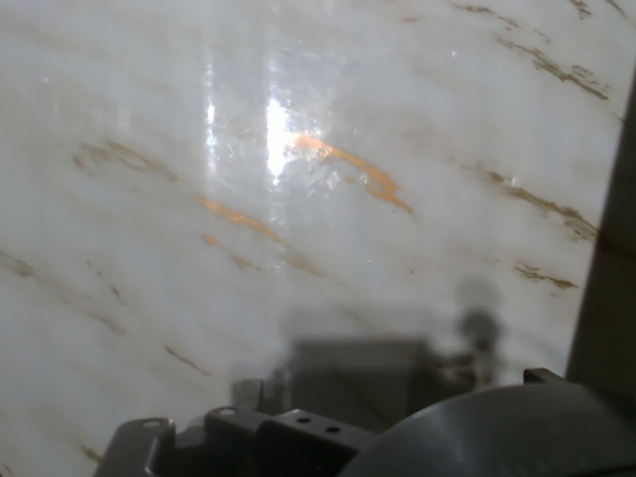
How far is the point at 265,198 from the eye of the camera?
42.5 cm

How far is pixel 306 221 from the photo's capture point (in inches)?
16.81

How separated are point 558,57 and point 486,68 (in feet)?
0.166

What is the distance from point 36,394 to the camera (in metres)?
0.419

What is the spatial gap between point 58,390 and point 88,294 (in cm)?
7.1

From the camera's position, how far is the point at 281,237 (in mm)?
426

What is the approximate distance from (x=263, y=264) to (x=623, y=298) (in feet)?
0.843

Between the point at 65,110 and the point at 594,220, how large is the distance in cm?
38.2

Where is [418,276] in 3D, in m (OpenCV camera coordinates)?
(0.071, 0.027, 0.432)

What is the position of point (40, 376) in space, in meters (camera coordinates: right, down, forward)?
(-0.198, 0.099, 0.419)

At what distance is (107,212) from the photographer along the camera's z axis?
0.419 meters

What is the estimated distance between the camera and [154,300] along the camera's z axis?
42.2cm

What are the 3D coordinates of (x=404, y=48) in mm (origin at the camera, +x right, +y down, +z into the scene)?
(61, -134, 428)

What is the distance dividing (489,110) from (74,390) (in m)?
0.355

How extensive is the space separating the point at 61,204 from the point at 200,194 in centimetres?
9.9

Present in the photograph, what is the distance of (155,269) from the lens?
1.384 ft

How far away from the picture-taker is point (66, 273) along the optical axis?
419 mm

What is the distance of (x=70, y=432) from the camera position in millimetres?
421
